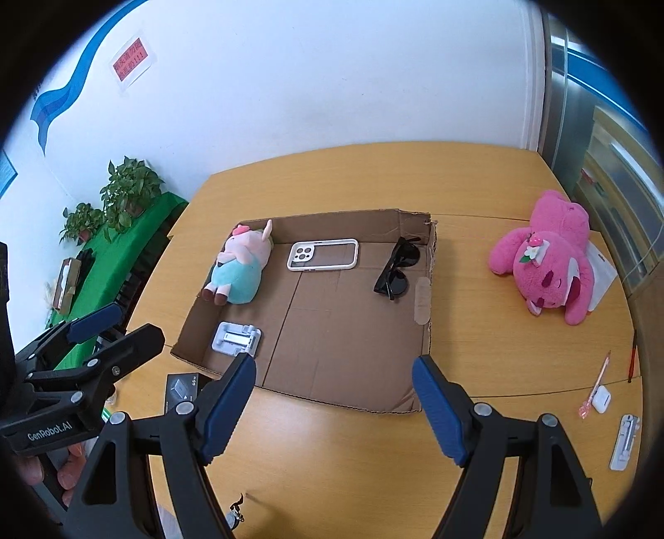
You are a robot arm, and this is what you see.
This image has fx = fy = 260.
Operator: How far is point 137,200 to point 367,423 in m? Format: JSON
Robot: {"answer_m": 1.335}
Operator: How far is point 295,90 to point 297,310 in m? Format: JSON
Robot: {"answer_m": 0.704}
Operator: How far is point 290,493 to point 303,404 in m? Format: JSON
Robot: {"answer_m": 0.160}
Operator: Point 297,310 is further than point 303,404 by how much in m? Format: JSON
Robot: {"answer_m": 0.095}
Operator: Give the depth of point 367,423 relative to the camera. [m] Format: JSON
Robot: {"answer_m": 0.341}
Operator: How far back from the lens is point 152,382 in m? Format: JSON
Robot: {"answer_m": 0.474}
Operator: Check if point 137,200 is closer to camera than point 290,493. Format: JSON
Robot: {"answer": false}
